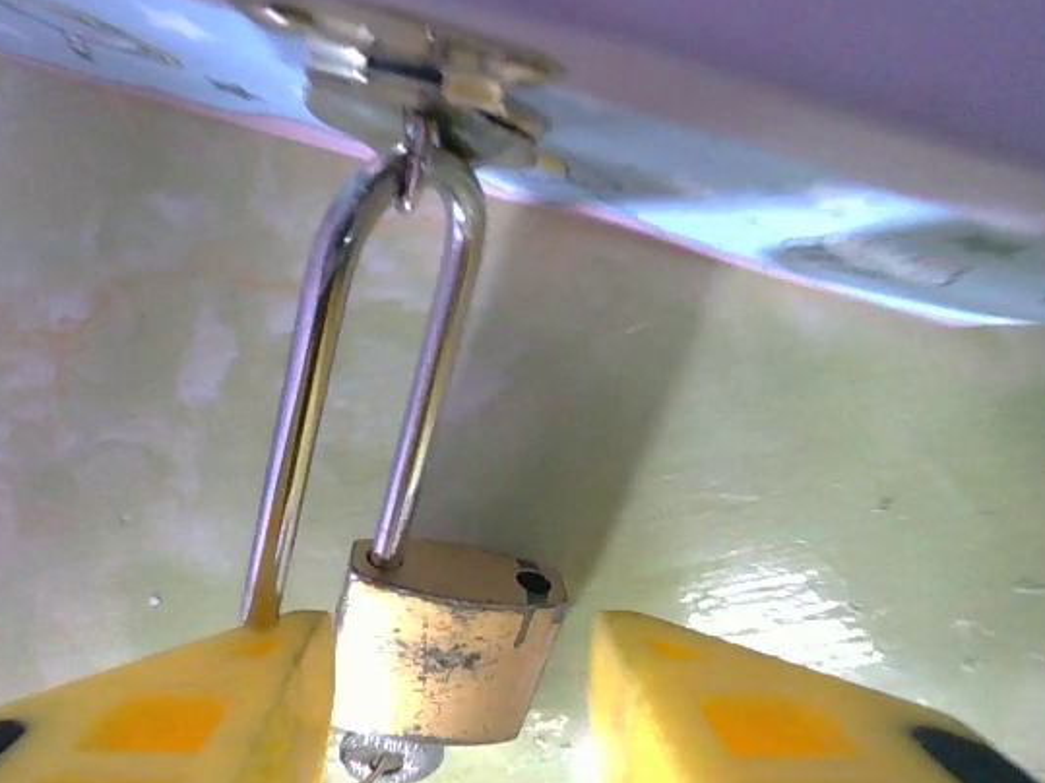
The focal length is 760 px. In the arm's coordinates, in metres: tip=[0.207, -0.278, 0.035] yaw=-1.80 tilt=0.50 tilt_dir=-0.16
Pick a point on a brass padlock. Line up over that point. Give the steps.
Brass padlock: pixel (443, 640)
Where the gripper would land: (461, 595)
Error right in the image: about -0.002 m
Error up in the image: about -0.006 m
Image right, in the arm's axes = (cos(yaw), sin(yaw)) = (cos(-1.80), sin(-1.80)) = (-0.227, -0.974)
Image up, in the arm's axes = (-sin(yaw), cos(yaw)) = (0.974, -0.227)
Move = error right * image right + error up * image up = -0.002 * (-0.227, -0.974) + (-0.006) * (0.974, -0.227) = (-0.005, 0.003) m
New position = tip + move = (0.207, -0.278) + (-0.005, 0.003) = (0.202, -0.275) m
Length of the move = sqrt((-0.005)^2 + 0.003^2) = 0.006 m
Lined up before the move (within 0.02 m)? 0.006 < 0.02, so yes
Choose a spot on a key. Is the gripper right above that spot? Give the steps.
Key: pixel (375, 756)
Where the gripper would land: (461, 595)
Error right in the image: about -0.013 m
Error up in the image: about -0.031 m
Image right, in the arm's axes = (cos(yaw), sin(yaw)) = (cos(-1.80), sin(-1.80)) = (-0.227, -0.974)
Image up, in the arm's axes = (-sin(yaw), cos(yaw)) = (0.974, -0.227)
Move = error right * image right + error up * image up = -0.013 * (-0.227, -0.974) + (-0.031) * (0.974, -0.227) = (-0.027, 0.020) m
New position = tip + move = (0.207, -0.278) + (-0.027, 0.020) = (0.180, -0.258) m
Length of the move = sqrt((-0.027)^2 + 0.020^2) = 0.034 m
Lined up (within 0.02 m)? 0.034 >= 0.02, so no
